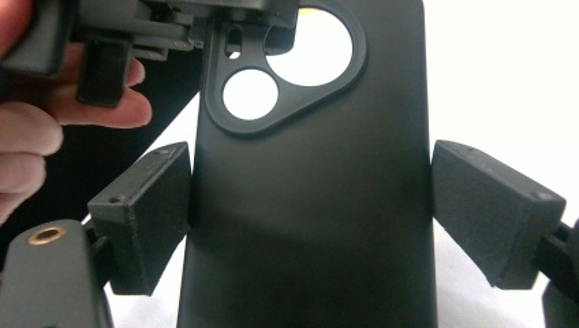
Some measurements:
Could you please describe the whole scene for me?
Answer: A flat black phone case with rounded cutouts near its top stands between two dark, blocky gripper jaws. Part of a hand and some black hardware are visible at the upper left. The background is mostly bright white, with a very dark area on the left.
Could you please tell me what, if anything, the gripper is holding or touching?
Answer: A black phone case
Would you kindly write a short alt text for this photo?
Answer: A black phone case with camera cutouts sits between two dark gripper jaws against a bright white background.
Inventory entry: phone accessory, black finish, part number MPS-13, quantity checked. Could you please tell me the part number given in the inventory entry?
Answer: MPS-13
distance camera the spot at (111, 249)
Give it in millimeters.
Answer: 63 millimeters
Looking at this photo, what's the depth of the case at (307, 272), in millimeters?
Answer: 81 millimeters
